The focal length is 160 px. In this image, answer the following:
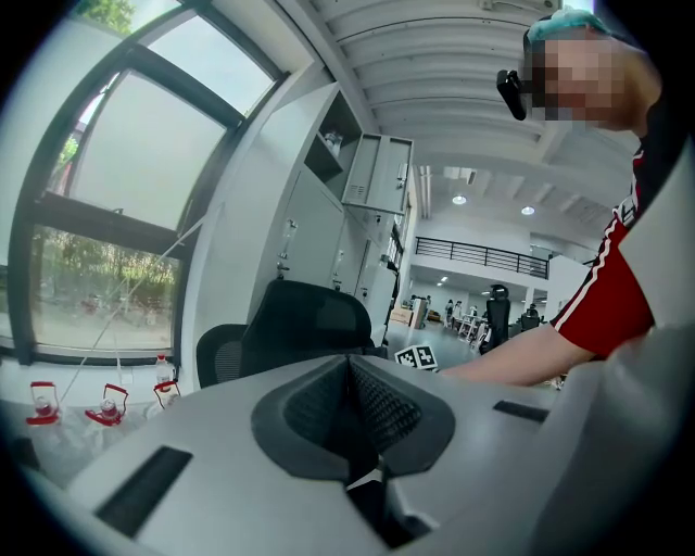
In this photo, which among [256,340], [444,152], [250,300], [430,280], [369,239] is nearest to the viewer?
[256,340]

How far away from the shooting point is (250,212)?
0.442m

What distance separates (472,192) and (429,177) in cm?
197.9

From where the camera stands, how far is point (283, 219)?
0.414 m

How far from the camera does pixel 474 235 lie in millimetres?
5540

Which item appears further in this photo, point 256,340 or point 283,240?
point 283,240

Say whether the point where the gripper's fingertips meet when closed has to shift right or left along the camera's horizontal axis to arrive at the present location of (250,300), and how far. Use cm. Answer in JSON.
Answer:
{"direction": "left", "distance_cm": 25.1}

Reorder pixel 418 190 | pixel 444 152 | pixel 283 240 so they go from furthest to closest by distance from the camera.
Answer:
pixel 418 190 → pixel 444 152 → pixel 283 240

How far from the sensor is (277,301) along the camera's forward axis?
0.353m

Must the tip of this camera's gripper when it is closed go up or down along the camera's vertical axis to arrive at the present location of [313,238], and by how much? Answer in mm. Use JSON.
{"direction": "up", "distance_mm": 179}

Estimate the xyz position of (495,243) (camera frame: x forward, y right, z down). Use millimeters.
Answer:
(5168, 5772, -1272)

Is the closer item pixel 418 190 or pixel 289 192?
pixel 289 192

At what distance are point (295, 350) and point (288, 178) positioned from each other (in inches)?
18.01

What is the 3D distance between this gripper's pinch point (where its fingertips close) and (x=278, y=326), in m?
0.308

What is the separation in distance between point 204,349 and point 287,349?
19.0 cm

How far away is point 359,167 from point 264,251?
1.921ft

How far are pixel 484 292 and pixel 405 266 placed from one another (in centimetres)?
343.1

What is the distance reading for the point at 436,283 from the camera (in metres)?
6.260

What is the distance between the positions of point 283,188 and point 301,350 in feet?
1.418

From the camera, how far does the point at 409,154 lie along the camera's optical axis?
65.6cm

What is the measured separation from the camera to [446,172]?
182.46 inches

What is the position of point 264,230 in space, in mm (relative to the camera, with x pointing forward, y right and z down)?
(387, -217, -116)

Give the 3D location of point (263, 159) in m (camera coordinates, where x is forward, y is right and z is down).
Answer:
(0.489, -0.314, -0.429)

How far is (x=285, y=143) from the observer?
44.5 centimetres

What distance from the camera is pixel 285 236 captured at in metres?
0.428

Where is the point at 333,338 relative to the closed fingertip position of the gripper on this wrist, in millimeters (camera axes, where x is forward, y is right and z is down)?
(352, -52, 129)

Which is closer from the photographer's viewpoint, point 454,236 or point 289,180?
point 289,180
